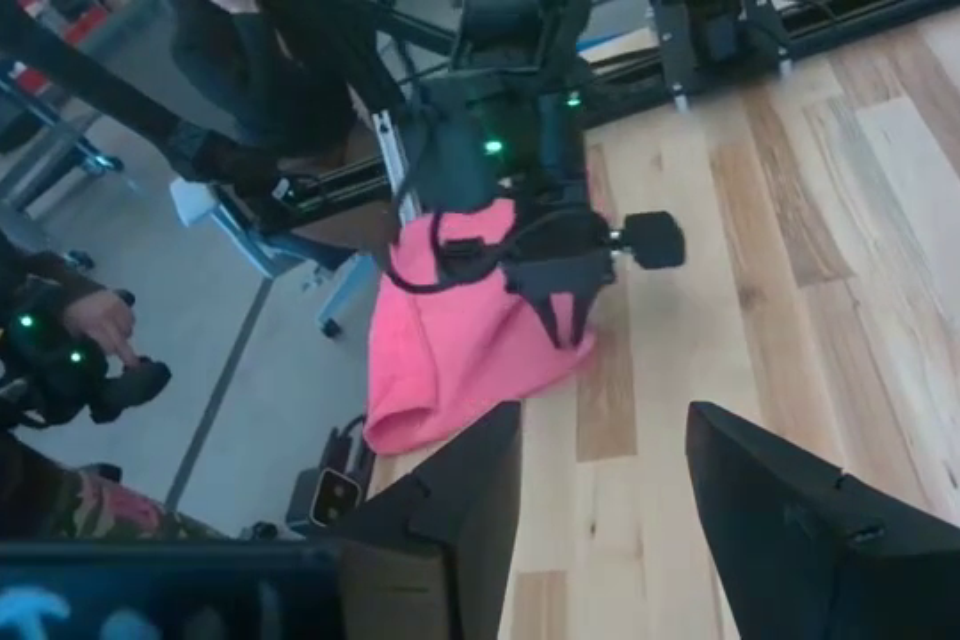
How big is the sideways gap from the hand to the pink towel seen at <459, 338>, and which way?

Left: 9.4 centimetres

Please report the distance between the lens and the pink towel seen at <459, 338>.

53.0 centimetres

